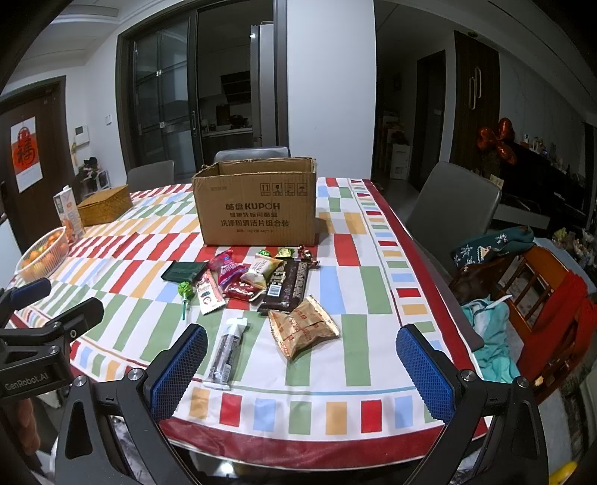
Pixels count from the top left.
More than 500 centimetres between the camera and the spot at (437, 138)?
No.
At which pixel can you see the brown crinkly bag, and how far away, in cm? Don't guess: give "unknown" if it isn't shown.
(302, 327), 25.5 centimetres
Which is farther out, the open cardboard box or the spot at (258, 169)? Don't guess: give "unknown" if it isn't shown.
The spot at (258, 169).
